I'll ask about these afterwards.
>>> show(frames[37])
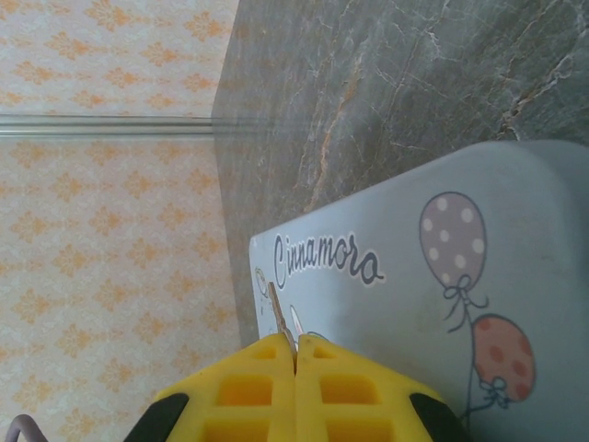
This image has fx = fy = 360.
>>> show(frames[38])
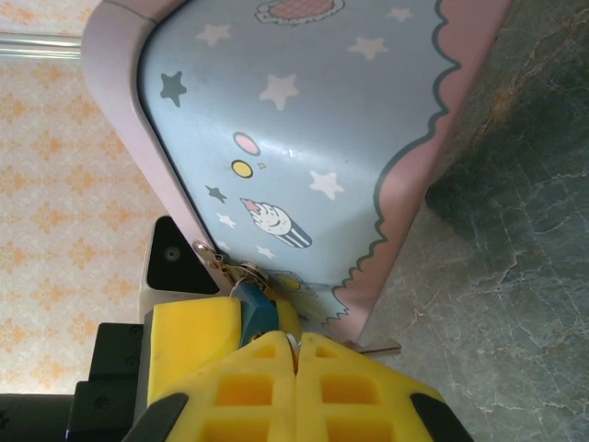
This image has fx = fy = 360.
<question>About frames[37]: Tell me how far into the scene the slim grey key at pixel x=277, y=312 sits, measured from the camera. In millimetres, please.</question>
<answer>Maybe 159 mm.</answer>
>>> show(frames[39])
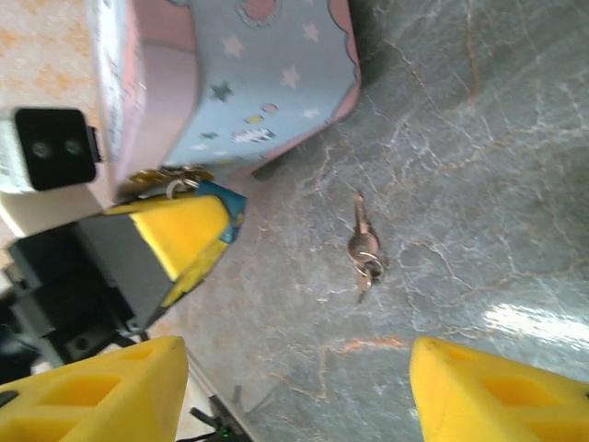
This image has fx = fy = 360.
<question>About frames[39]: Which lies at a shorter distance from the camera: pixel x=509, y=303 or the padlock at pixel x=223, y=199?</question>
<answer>Closer: pixel x=509, y=303</answer>
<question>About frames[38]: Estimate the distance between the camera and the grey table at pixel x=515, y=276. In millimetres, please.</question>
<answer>I'd estimate 170 mm.</answer>
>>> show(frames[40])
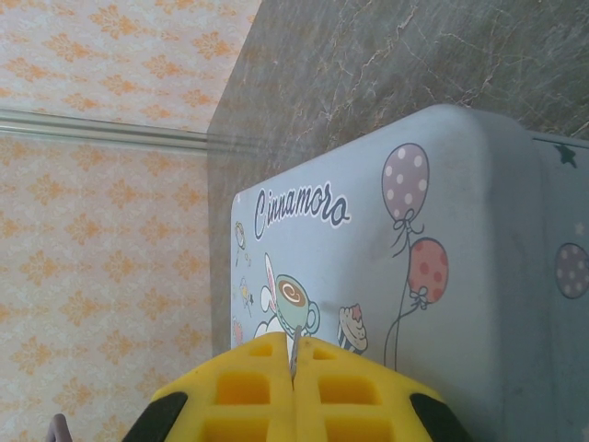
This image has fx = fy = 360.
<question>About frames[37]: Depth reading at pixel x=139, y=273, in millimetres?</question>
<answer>About 692 mm.</answer>
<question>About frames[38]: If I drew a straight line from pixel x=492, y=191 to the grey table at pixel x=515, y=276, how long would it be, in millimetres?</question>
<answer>I get 43 mm.</answer>
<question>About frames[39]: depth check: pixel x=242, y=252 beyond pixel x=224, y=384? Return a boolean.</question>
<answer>False</answer>
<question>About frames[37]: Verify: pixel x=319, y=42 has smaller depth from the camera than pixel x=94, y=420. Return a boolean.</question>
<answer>True</answer>
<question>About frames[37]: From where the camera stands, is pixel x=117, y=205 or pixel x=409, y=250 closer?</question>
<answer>That's pixel x=409, y=250.</answer>
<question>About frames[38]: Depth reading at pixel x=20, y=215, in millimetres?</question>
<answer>670 mm from the camera.</answer>
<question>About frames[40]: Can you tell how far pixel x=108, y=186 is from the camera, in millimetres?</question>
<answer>About 692 mm.</answer>
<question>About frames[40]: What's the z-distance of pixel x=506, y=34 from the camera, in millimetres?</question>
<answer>About 138 mm from the camera.</answer>
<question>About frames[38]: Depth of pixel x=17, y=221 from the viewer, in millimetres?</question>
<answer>Maybe 667 mm.</answer>
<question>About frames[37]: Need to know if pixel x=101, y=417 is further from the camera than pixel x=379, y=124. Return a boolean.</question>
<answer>True</answer>
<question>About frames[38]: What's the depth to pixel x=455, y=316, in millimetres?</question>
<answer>217 mm from the camera.</answer>
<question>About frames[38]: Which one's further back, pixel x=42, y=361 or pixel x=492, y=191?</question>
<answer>I'd go with pixel x=42, y=361.</answer>
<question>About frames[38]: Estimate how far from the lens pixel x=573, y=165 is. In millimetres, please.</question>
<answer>Looks like 139 mm.</answer>
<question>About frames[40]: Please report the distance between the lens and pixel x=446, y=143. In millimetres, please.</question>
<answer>About 76 mm.</answer>
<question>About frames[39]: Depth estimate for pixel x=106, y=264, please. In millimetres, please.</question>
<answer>Depth: 177 mm.</answer>
